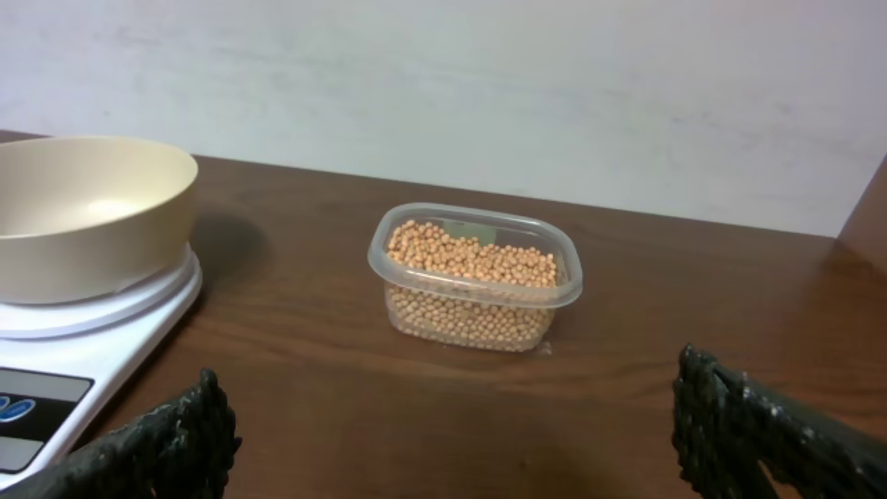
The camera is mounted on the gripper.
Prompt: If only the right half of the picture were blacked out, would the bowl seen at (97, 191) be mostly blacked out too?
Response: No

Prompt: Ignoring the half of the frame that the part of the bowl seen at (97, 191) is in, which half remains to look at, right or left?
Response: Right

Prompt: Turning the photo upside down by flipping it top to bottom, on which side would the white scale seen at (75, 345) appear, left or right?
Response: Left

